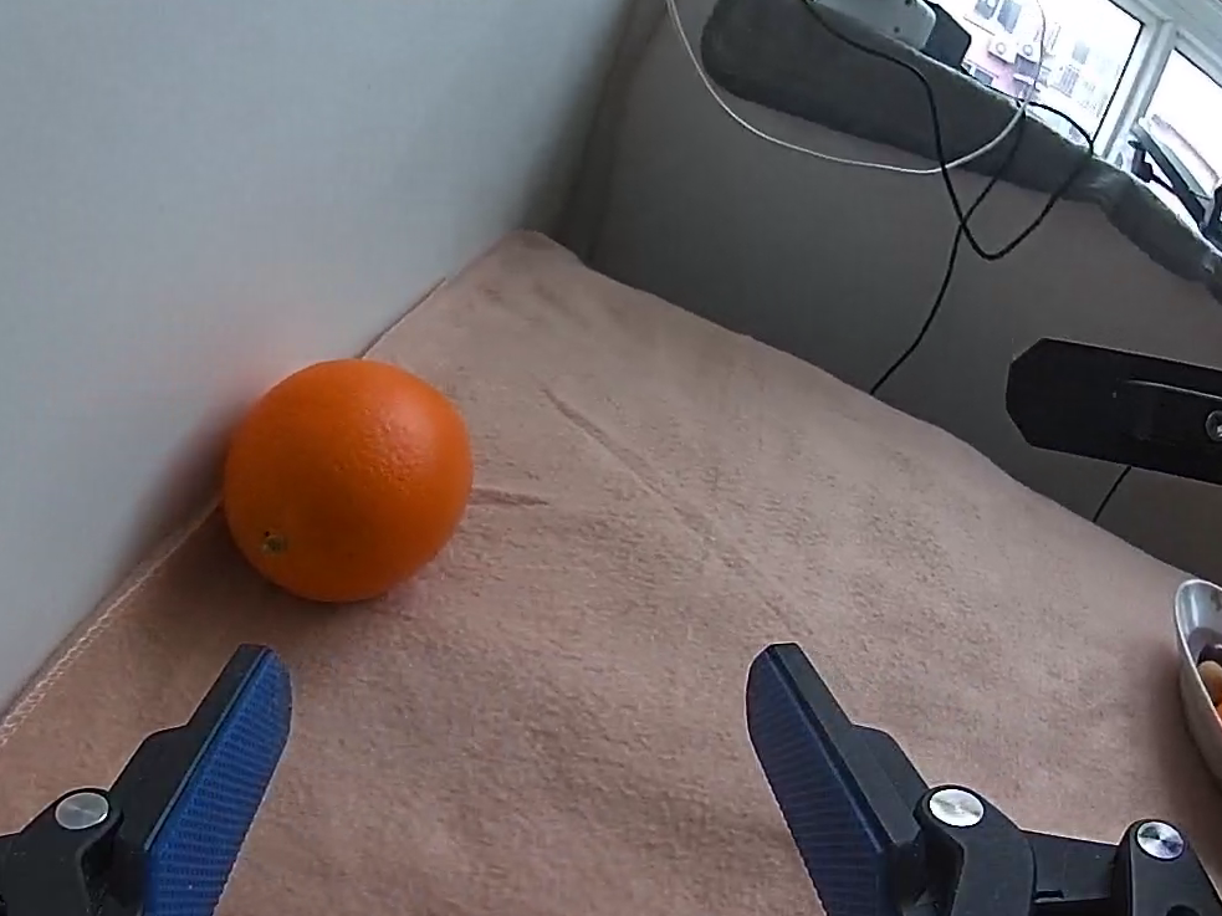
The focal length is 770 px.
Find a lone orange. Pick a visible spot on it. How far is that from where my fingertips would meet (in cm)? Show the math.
Where the fingertips would meet: pixel (518, 653), depth ≈ 13.1 cm
Lone orange: pixel (347, 497), depth ≈ 18.7 cm
Ahead = object depth - fingertip depth = 18.7 - 13.1 = 5.6 cm
Right of the fingertips ≈ -4.3 cm
Down from the fingertips ≈ -2.4 cm
Distance = sqrt(ahead^2 + right^2 + down^2) = sqrt(5.6^2 + (-4.3)^2 + (-2.4)^2) = 7.5 cm
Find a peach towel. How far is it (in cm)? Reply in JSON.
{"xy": [632, 748], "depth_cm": 19.7}
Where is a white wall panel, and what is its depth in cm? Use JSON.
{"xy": [40, 61], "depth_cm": 8.9}
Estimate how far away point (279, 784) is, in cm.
16.1
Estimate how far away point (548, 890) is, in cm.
15.8
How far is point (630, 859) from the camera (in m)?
0.170
